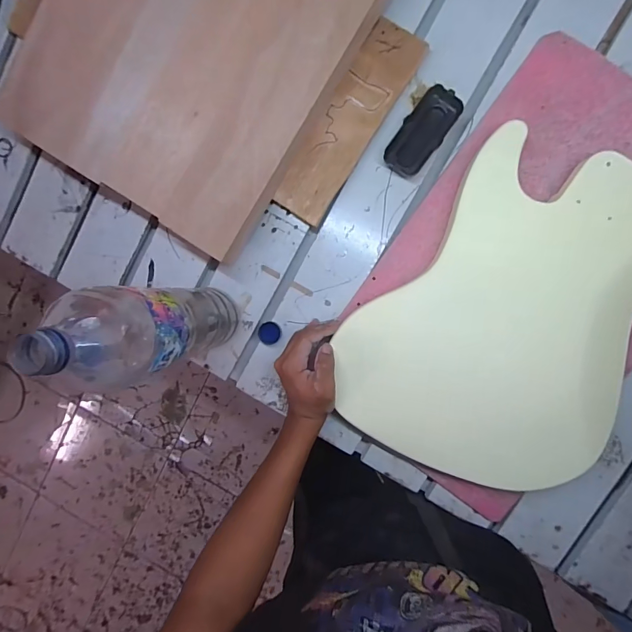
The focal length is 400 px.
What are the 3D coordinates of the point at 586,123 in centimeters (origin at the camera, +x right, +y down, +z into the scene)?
(31.2, -22.2, 45.5)

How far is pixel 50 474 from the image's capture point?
1.483 meters

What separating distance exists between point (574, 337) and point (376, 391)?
243mm

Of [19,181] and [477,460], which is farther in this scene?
[19,181]

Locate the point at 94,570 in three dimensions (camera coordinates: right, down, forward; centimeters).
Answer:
(-83.4, 95.8, 148.6)

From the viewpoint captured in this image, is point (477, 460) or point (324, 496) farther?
point (324, 496)

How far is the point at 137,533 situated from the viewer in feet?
4.773

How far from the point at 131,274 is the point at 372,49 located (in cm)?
44.5

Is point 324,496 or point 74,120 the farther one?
point 324,496

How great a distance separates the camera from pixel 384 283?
52.7 cm

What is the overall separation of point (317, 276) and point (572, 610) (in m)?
1.532

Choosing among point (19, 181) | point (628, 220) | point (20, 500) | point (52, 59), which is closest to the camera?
point (628, 220)

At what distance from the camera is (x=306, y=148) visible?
508mm

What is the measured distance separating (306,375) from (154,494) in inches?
49.61

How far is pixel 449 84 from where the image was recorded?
0.511 m

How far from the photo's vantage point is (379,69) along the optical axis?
19.52 inches

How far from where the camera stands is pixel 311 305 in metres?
0.549

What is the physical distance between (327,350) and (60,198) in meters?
0.452

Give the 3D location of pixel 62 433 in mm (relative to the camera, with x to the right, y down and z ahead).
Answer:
(-969, 450, 1509)

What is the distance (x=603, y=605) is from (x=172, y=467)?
1284mm

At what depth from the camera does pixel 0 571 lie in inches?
59.90

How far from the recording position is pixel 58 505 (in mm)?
1522

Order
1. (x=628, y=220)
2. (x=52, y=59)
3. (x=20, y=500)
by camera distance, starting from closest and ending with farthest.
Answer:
(x=628, y=220) < (x=52, y=59) < (x=20, y=500)
